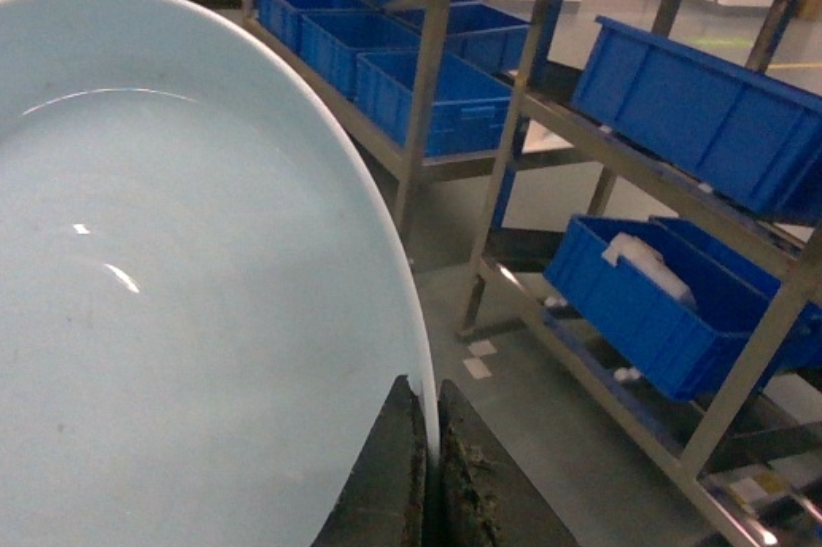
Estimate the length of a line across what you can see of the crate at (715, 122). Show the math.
Real size ≈ 17.6 cm
Opposite edges: (695, 175), (737, 65)
Apparent size = √((737 − 695)² + (175 − 65)²) = 118 px
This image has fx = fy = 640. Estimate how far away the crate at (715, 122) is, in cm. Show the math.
Distance from the camera = focal length × real size ÷ apparent size = 640 × 17.6 ÷ 118 = 95.5 cm
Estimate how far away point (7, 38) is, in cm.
13.6
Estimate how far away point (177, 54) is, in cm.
12.7
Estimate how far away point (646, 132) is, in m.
1.118
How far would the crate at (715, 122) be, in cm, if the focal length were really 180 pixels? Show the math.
Distance from the camera = focal length × real size ÷ apparent size = 180 × 17.6 ÷ 118 = 26.8 cm
